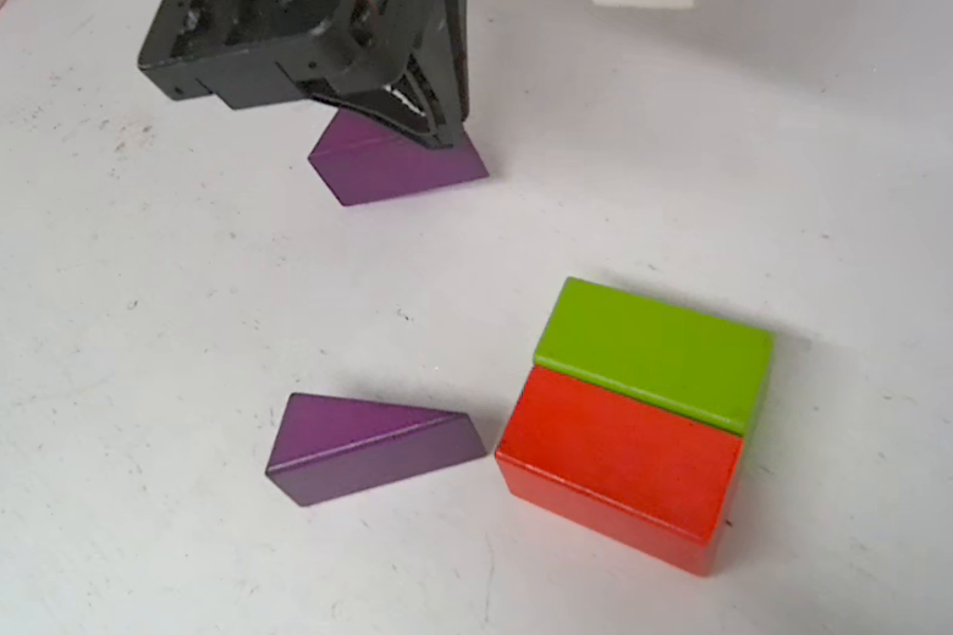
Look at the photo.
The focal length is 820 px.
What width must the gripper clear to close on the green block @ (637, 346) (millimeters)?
28

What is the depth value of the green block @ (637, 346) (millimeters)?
234

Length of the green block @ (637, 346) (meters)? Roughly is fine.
0.06

